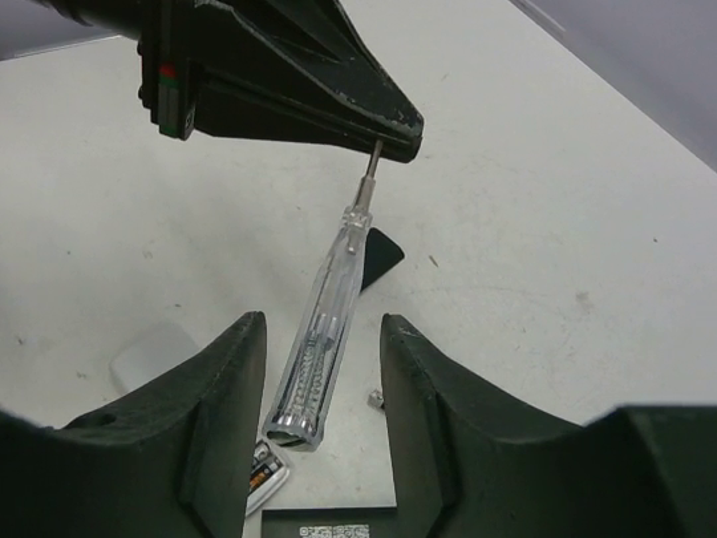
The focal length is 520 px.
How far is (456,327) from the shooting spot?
1.353ft

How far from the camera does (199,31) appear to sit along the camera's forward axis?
0.157 metres

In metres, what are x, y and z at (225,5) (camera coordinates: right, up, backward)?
(-0.040, 0.078, -0.151)

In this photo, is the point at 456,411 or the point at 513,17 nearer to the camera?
the point at 456,411

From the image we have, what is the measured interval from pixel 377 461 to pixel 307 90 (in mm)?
256

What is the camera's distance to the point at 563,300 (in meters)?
0.444

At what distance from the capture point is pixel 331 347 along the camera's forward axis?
0.126m

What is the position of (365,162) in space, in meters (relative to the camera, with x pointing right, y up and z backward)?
(0.007, 0.101, -0.498)

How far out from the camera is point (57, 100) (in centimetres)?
48.3

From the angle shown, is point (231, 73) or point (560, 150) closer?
point (231, 73)

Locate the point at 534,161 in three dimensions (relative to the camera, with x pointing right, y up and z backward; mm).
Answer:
(178, 109, -537)

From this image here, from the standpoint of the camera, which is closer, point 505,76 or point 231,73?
point 231,73

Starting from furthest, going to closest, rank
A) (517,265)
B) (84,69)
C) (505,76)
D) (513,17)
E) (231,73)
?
(513,17), (505,76), (84,69), (517,265), (231,73)

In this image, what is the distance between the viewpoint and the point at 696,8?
56.3 cm

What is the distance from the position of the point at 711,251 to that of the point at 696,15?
263 millimetres

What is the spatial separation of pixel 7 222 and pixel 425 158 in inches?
14.60

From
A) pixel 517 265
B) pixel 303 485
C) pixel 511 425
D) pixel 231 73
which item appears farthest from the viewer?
pixel 517 265

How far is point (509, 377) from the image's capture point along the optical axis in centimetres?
39.5

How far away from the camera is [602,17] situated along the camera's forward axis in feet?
2.153

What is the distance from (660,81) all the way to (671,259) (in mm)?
259

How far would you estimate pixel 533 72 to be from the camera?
2.062 feet

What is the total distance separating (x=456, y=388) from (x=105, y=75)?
1.795ft

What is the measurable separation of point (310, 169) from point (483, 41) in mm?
322
